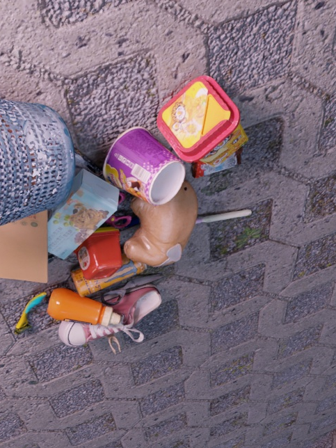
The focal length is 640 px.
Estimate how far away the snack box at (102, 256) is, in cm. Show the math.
Edges: (101, 226), (101, 278)
Actual span across the line of sight ≈ 9.8 cm
Apparent span = 278 - 226 = 52 px
Depth = focal length * actual span / apparent span = 640 * 9.8 / 52 = 120.6 cm
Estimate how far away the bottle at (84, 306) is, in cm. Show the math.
Edges: (48, 302), (121, 317)
Actual span across the line of sight ≈ 15.1 cm
Apparent span = sqrt((121 - 48)^2 + (317 - 302)^2) = 75 px
Depth = focal length * actual span / apparent span = 640 * 15.1 / 75 = 128.9 cm
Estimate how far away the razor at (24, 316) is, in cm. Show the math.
Edges: (41, 292), (16, 333)
Actual span across the line of sight ≈ 9.9 cm
Apparent span = sqrt((41 - 16)^2 + (333 - 292)^2) = 48 px
Depth = focal length * actual span / apparent span = 640 * 9.9 / 48 = 132.0 cm
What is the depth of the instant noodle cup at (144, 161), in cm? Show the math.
Edges: (111, 145), (176, 194)
Actual span across the line of sight ≈ 13.3 cm
Apparent span = sqrt((176 - 111)^2 + (194 - 145)^2) = 81 px
Depth = focal length * actual span / apparent span = 640 * 13.3 / 81 = 105.1 cm
